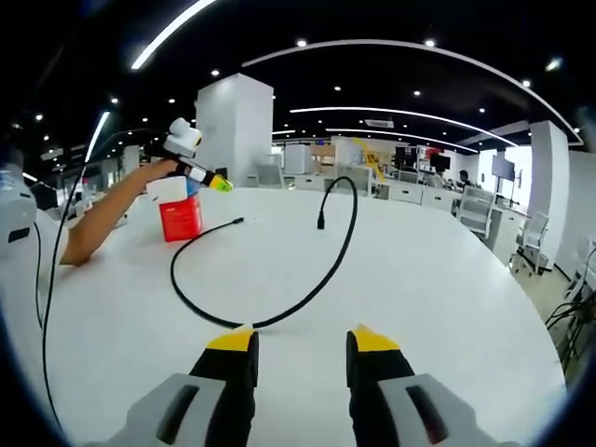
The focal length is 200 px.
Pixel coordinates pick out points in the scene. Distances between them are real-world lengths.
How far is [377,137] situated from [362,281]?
21.831 feet

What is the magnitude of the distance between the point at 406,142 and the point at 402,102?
2369mm

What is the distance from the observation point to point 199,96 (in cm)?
263.7

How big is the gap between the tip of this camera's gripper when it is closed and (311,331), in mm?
68

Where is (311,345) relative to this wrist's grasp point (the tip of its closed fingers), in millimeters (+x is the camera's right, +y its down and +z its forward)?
(0, 49, 36)

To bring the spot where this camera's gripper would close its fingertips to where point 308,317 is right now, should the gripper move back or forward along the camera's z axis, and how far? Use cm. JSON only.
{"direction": "forward", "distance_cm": 7.4}

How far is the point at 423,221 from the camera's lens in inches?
22.69

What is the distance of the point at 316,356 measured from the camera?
15.3 cm

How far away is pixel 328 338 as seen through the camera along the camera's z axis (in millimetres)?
173

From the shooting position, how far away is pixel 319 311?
0.21 m

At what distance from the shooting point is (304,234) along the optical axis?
1.449 ft

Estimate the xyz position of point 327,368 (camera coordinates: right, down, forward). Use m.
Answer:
(0.024, 0.114, 0.140)

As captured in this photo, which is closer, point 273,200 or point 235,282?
point 235,282

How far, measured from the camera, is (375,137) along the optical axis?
17.977ft

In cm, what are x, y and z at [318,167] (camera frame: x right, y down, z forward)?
(29.0, -107.2, 296.6)

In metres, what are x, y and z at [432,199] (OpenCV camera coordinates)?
(1.515, -0.404, 1.851)

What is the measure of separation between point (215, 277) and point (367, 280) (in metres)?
0.22

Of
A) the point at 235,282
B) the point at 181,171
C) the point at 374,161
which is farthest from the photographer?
the point at 374,161

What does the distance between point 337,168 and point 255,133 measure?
1.60 metres

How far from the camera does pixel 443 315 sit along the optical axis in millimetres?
182

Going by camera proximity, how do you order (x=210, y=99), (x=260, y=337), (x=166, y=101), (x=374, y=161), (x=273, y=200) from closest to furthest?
(x=260, y=337) < (x=273, y=200) < (x=374, y=161) < (x=210, y=99) < (x=166, y=101)

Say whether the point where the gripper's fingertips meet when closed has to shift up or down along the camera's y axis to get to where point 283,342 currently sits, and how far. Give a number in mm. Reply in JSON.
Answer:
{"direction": "down", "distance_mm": 47}

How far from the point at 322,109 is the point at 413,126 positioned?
3.23 meters

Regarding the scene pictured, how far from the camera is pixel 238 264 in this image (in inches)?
11.99

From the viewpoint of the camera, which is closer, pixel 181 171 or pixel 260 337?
pixel 260 337

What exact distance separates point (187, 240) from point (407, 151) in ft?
16.44

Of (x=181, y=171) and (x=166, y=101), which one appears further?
(x=166, y=101)
